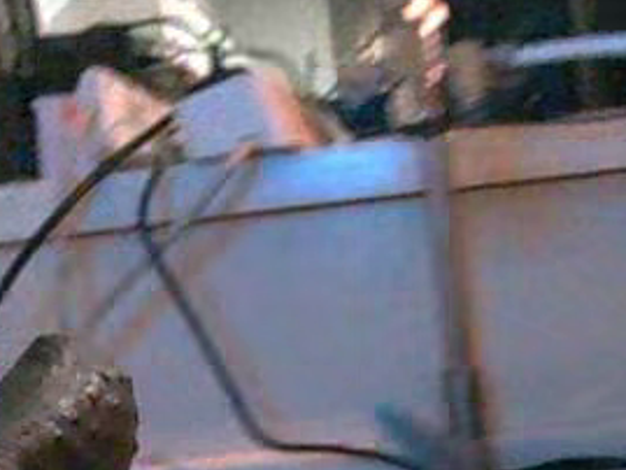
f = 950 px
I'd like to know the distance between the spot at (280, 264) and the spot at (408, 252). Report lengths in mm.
81 mm or so.
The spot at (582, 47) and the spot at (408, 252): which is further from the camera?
It's the spot at (408, 252).
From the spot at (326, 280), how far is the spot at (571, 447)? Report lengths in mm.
Approximately 191 mm.
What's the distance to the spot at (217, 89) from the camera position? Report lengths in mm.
It's about 575 mm away.
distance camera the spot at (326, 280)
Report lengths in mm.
Looks like 590 mm.
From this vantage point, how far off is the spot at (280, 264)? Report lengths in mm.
I'd estimate 594 mm.
